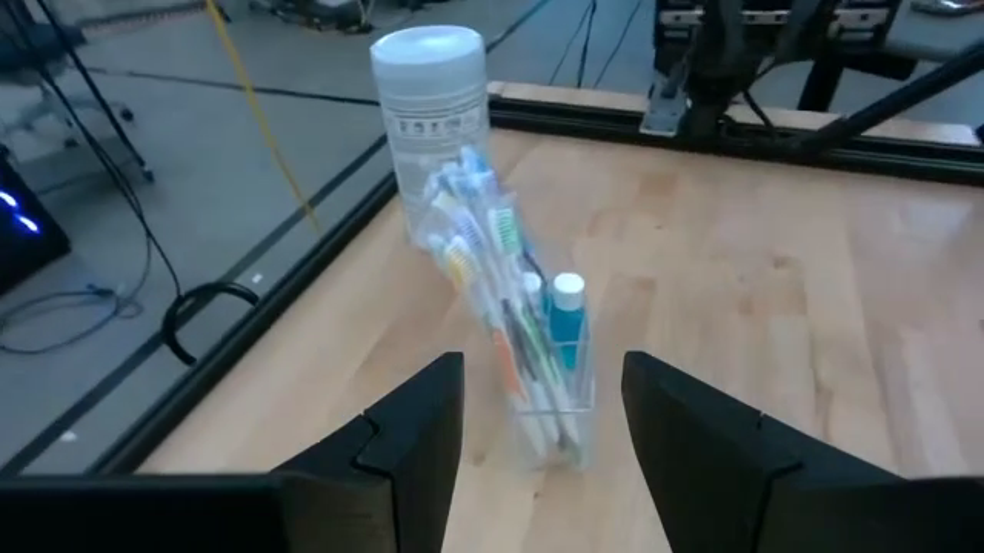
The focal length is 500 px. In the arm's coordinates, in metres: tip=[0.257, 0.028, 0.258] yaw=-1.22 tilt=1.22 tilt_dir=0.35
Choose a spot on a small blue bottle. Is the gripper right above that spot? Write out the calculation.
Small blue bottle: at (568, 314)
Spot straight below the gripper: below the image
Error right in the image ≈ 0.041 m
Error up in the image ≈ 0.202 m
Image right, in the arm's axes = (cos(yaw), sin(yaw)) = (cos(-1.22), sin(-1.22)) = (0.344, -0.939)
Image up, in the arm's axes = (-sin(yaw), cos(yaw)) = (0.939, 0.344)
Move = error right × image right + error up × image up = 0.041 × (0.344, -0.939) + 0.202 × (0.939, 0.344) = (0.204, 0.031) m
New position = tip + move = (0.257, 0.028) + (0.204, 0.031) = (0.461, 0.059) m
Length of the move = √(0.204² + 0.031²) = 0.206 m
Lined up (within 0.02 m)? 0.206 ≥ 0.02, so no
